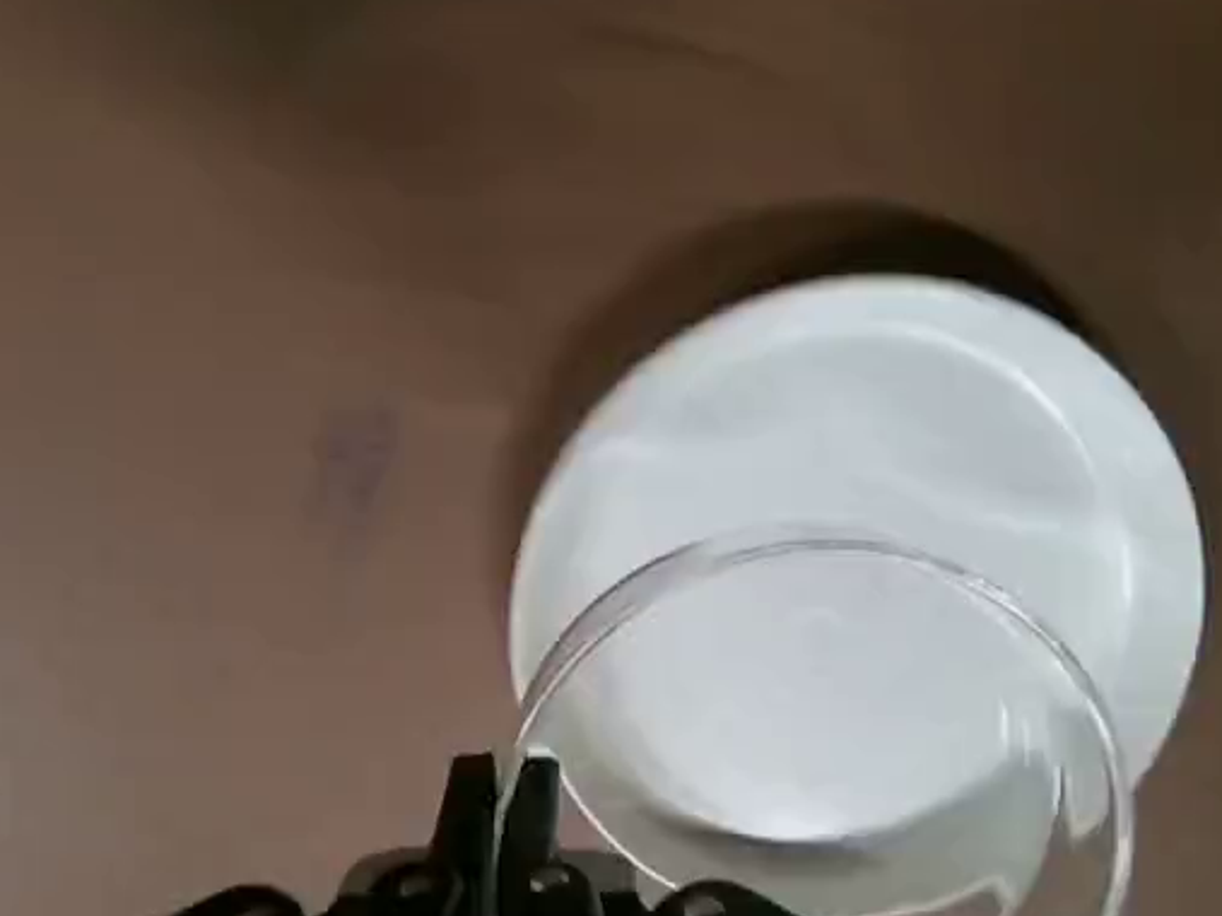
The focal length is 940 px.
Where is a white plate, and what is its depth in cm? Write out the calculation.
Position in the image: (926, 413)
Endpoints: (557, 462), (1201, 553)
Apparent span = sqrt((1201 - 557)^2 + (553 - 462)^2) = 650 px
True span ≈ 17.1 cm
Distance from the camera = focal length * true span / apparent span = 940 * 17.1 / 650 = 24.7 cm
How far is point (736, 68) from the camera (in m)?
0.23
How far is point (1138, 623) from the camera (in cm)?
25.6
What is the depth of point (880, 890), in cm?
27.0
